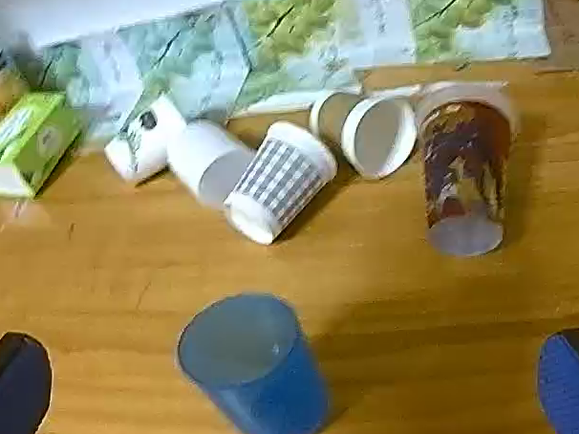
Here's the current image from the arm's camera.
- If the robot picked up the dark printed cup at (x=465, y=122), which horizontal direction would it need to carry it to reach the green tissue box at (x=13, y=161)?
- left
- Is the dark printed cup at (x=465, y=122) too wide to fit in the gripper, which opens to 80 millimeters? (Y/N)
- N
